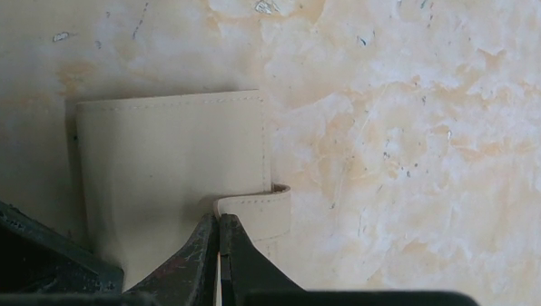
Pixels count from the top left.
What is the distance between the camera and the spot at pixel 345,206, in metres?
0.207
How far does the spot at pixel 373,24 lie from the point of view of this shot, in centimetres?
21.0
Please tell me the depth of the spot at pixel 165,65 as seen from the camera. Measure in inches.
6.1
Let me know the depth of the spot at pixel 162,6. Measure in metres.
0.154
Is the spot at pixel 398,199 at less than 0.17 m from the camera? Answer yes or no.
No.
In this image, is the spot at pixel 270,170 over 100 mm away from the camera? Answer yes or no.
Yes.
